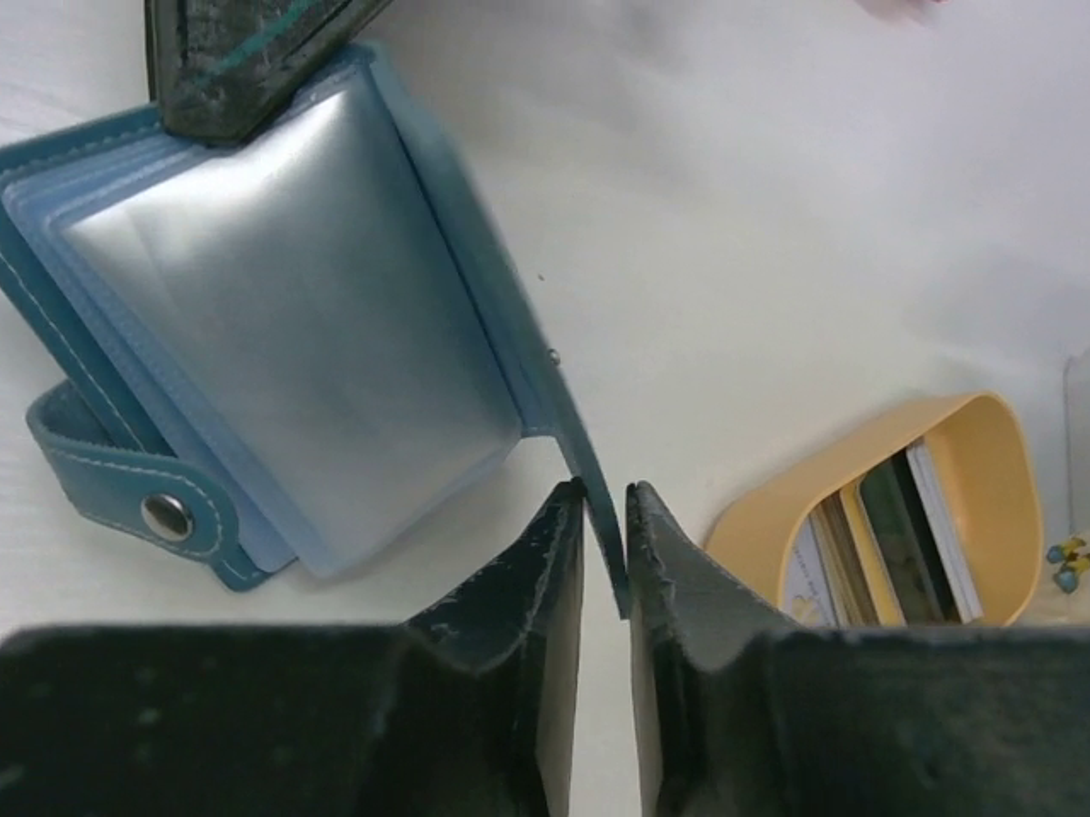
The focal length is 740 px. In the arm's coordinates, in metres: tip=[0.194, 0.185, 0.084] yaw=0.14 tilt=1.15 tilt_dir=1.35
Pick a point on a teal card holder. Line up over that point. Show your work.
Teal card holder: pixel (441, 421)
Where the gripper would land: (438, 499)
Offset right in the picture ≈ -0.020 m
Offset up in the picture ≈ 0.016 m
Picture right, in the arm's axes = (cos(yaw), sin(yaw)) = (cos(0.14), sin(0.14)) = (0.990, 0.140)
Picture up, in the arm's axes = (-sin(yaw), cos(yaw)) = (-0.140, 0.990)
Move = offset right × picture right + offset up × picture up = -0.020 × (0.990, 0.140) + 0.016 × (-0.140, 0.990) = (-0.022, 0.013) m
Goal = tip + move = (0.194, 0.185) + (-0.022, 0.013) = (0.172, 0.198) m
Length of the move = √((-0.022)² + 0.013²) = 0.026 m
Already lined up (within 0.02 m)? 0.026 ≥ 0.02, so no
